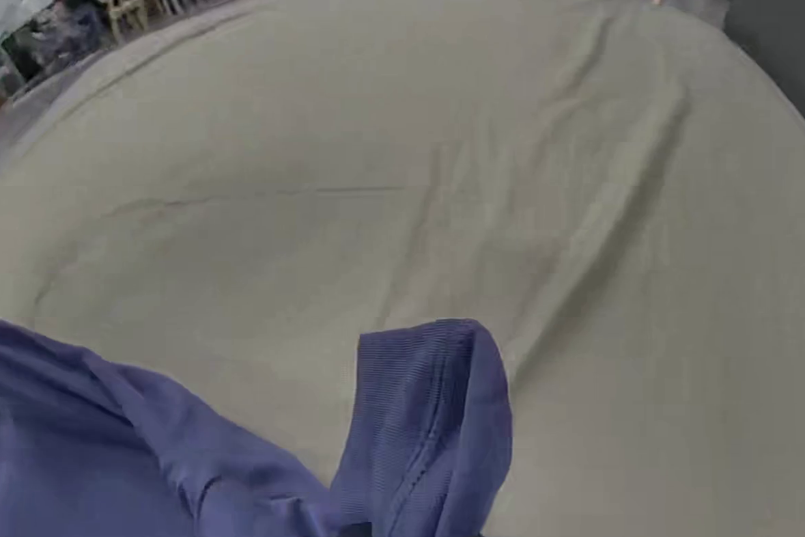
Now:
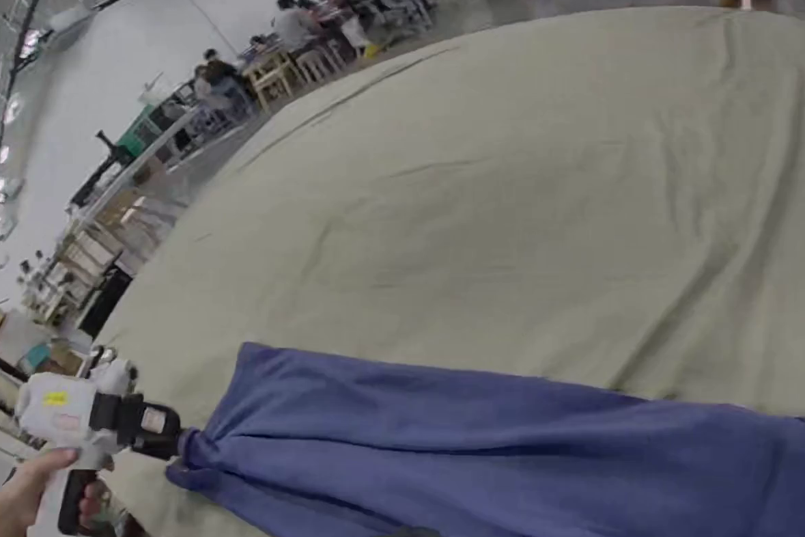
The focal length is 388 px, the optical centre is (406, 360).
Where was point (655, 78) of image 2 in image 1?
[470, 79]
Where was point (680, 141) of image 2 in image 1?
[451, 193]
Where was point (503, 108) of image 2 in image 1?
[260, 110]
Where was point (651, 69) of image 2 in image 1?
[473, 63]
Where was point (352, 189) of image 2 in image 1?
[80, 222]
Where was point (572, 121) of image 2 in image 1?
[323, 143]
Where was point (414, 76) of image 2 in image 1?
[213, 41]
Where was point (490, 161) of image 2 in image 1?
[203, 206]
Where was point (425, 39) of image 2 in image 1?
out of view
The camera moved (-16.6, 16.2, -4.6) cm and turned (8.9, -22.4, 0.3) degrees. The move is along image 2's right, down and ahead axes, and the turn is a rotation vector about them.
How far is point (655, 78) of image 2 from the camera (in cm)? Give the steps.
In image 1: (470, 79)
Lens distortion: too large to triangulate
Estimated depth ~ 41.5 cm
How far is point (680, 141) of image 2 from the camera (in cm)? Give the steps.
In image 1: (451, 193)
Lens distortion: too large to triangulate
Estimated depth ~ 33.1 cm
